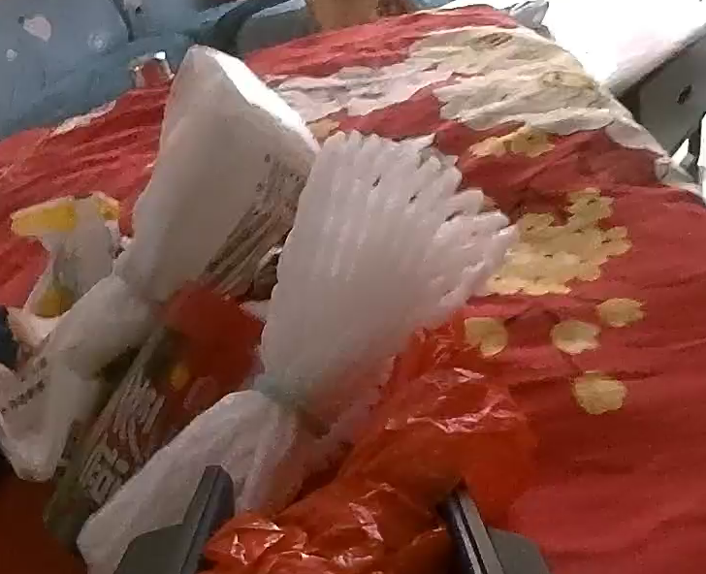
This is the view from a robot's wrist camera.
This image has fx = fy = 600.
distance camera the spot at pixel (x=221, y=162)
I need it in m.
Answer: 0.178m
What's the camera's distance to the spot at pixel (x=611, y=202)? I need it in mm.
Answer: 252mm
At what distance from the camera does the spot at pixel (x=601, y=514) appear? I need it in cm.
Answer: 13.9cm
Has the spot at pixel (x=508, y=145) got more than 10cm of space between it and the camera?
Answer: yes
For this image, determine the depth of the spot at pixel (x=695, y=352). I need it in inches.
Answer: 6.8in
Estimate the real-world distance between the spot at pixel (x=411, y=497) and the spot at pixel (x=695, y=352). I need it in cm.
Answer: 12.3cm
